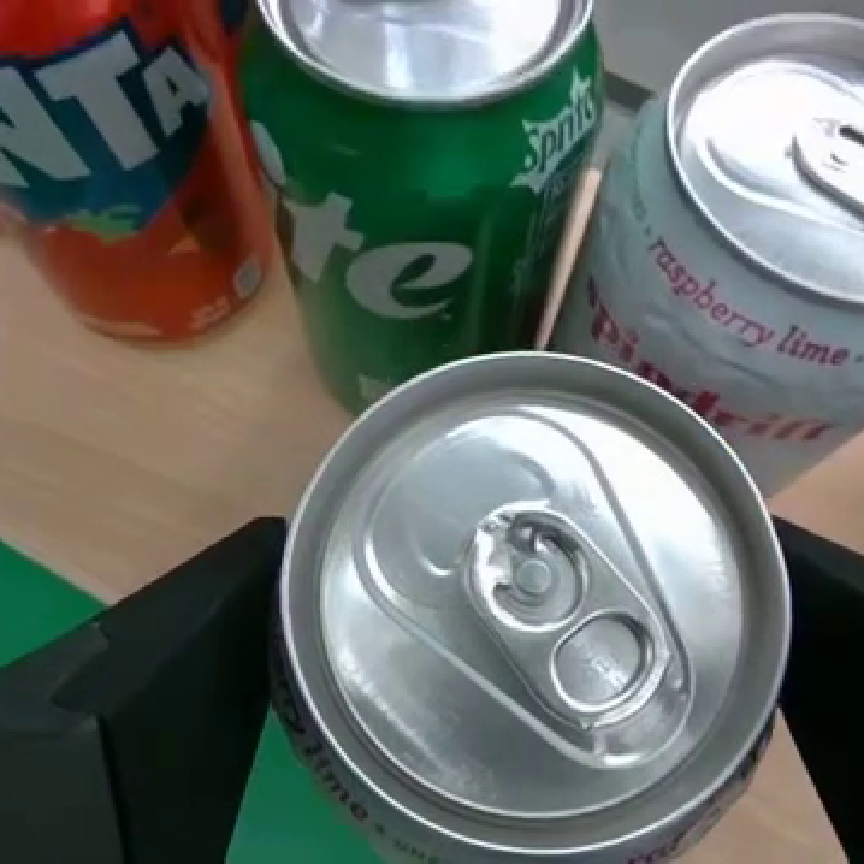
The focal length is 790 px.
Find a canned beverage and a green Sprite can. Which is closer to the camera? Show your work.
Canned beverage: at (537, 595), depth ≈ 8.7 cm
Green Sprite can: at (424, 97), depth ≈ 11.0 cm
Comparison: 8.7 < 11.0
Closer: canned beverage
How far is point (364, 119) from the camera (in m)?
0.115
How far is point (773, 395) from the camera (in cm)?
11.8
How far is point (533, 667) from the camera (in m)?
0.083
